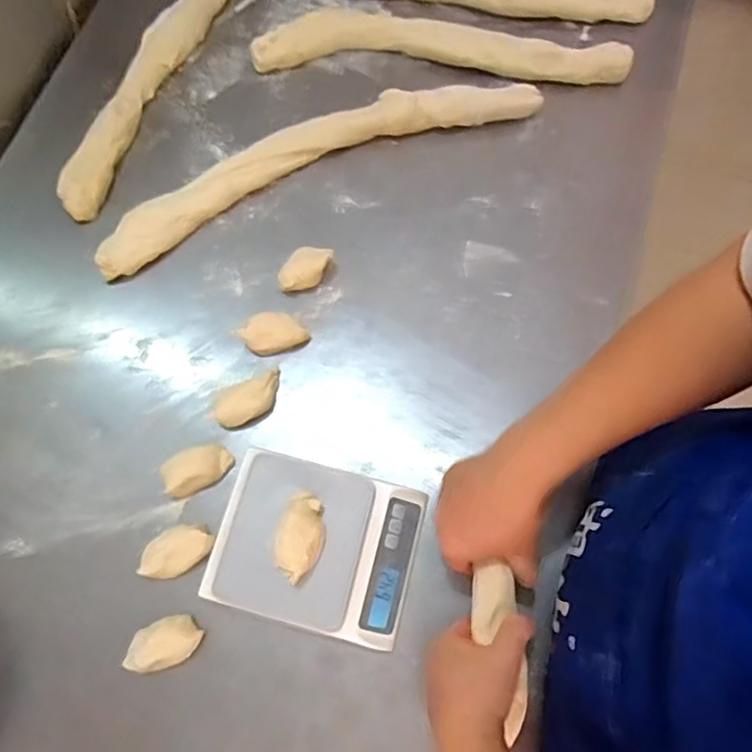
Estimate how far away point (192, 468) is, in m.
0.559
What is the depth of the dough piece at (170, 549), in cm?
55.3
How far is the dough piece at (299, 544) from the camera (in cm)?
52.0
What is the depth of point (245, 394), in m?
0.577
